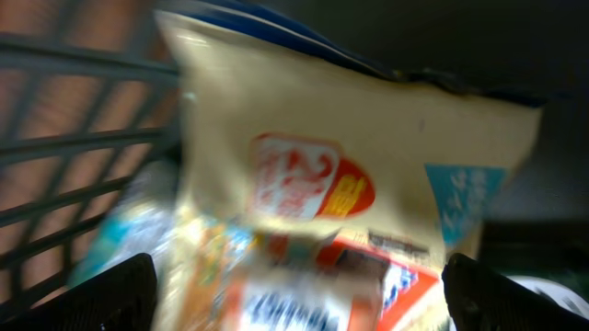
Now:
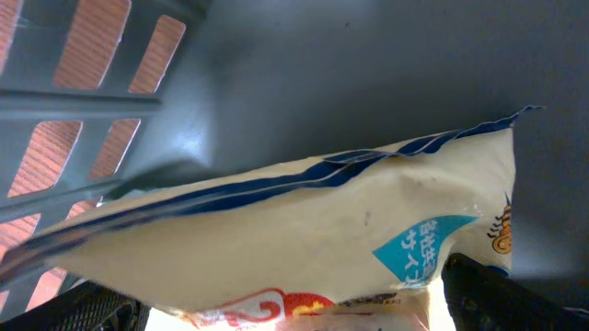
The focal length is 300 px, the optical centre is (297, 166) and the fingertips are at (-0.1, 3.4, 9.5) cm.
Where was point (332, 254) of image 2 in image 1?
[390, 145]
